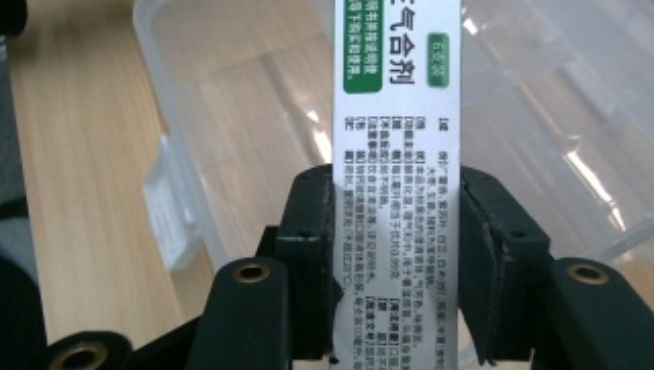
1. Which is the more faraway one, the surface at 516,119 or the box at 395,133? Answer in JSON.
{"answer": "surface at 516,119"}
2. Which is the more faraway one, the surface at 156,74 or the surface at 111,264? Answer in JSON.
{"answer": "surface at 111,264"}
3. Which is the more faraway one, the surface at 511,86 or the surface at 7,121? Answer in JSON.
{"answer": "surface at 7,121"}
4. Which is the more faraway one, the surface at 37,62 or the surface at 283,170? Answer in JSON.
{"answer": "surface at 37,62"}
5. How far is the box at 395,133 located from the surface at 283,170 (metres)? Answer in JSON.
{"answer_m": 0.277}
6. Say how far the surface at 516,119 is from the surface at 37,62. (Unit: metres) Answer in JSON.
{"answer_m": 0.445}
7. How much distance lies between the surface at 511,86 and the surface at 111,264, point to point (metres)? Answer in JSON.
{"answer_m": 0.359}
